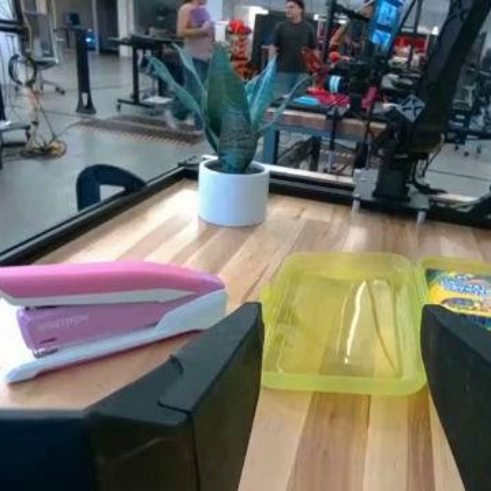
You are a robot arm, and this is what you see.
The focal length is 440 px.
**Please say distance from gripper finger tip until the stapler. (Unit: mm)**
266 mm.

